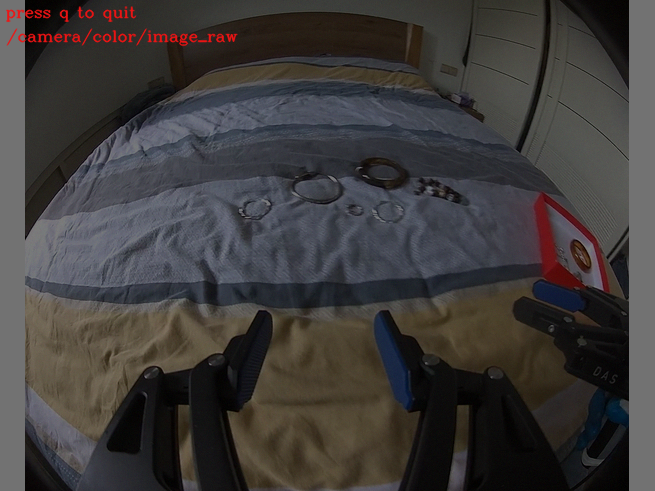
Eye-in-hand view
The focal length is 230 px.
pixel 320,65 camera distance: 98.6 centimeters
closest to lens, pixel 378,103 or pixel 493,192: Pixel 493,192
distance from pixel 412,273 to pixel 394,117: 53.0 centimeters
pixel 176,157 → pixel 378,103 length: 63.9 centimeters
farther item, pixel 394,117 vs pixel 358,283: Pixel 394,117
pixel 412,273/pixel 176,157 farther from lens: Pixel 176,157
